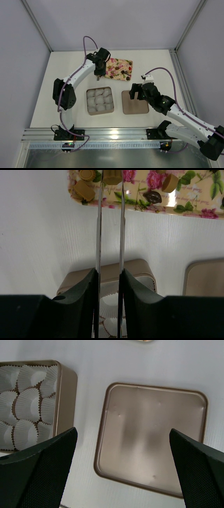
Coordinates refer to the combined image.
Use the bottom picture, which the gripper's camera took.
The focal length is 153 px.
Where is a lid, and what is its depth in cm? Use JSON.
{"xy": [152, 434], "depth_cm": 28.0}
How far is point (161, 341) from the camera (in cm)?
29.1
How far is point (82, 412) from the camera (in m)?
0.32
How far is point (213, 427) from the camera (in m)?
0.26
